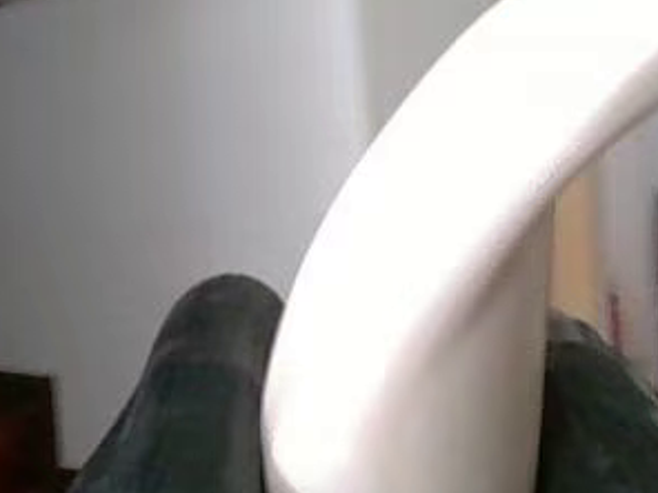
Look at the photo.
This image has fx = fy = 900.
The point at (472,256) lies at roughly 0.06 meters from the camera.
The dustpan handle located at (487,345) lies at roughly 0.06 meters from the camera.
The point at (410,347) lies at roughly 0.06 meters from the camera.
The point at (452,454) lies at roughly 0.06 meters from the camera.
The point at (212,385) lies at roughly 0.07 meters from the camera.
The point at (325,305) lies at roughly 0.06 meters from the camera.
